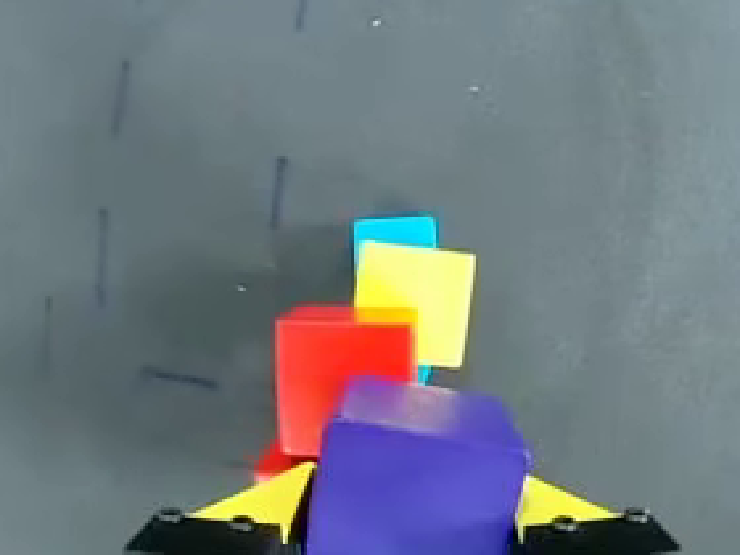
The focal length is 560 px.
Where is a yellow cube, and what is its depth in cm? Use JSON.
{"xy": [403, 276], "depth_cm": 14.4}
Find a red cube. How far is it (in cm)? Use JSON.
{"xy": [326, 342], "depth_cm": 11.5}
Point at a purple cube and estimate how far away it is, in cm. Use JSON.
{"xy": [424, 461], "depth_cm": 8.0}
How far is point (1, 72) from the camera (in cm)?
23.0
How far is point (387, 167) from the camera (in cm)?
23.1
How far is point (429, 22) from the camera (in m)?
0.229
